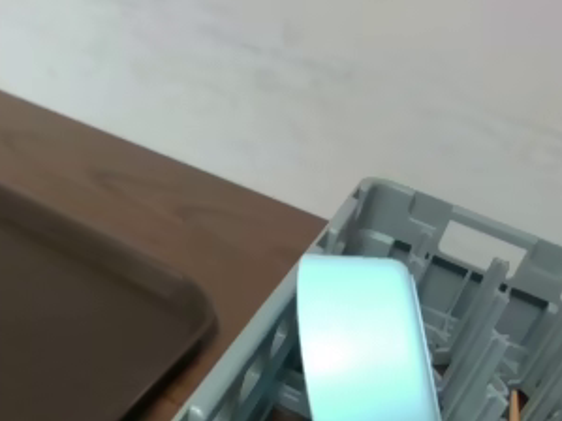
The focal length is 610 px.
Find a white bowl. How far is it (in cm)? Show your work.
Pixel: (365, 359)
Endpoints: (307, 382), (427, 359)
Apparent size = sqrt((427 - 307)**2 + (382 - 359)**2) = 122 px
Physical size ~ 5.1 cm
Depth = focal length * physical size / apparent size = 610 * 5.1 / 122 = 25.5 cm
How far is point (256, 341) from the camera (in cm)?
25.1
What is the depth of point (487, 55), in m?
0.521
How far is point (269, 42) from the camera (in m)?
0.582
